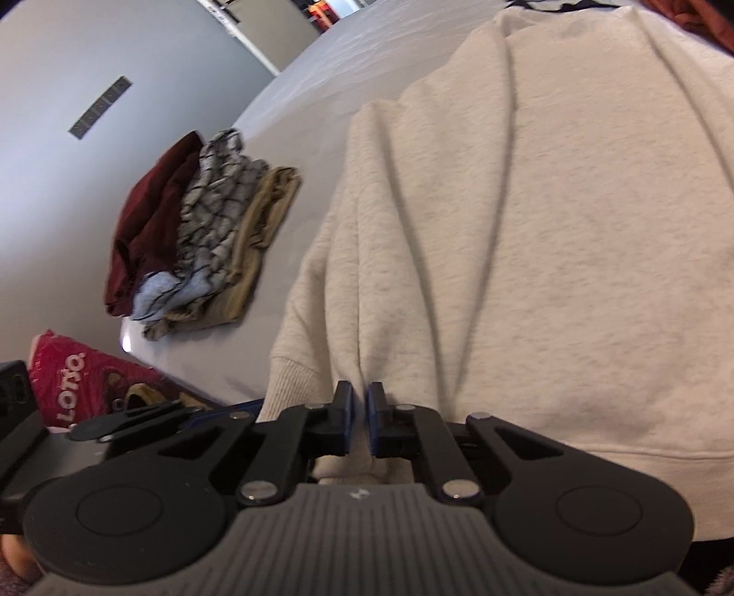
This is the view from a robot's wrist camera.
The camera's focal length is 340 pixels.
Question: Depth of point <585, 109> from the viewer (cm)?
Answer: It's about 21.3 cm away.

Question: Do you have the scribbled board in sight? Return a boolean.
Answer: false

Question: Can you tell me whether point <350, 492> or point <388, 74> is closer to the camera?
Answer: Closer: point <350, 492>

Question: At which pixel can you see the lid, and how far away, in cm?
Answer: The camera can't see the lid from here.

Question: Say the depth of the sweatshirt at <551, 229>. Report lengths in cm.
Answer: I'd estimate 19.3 cm.

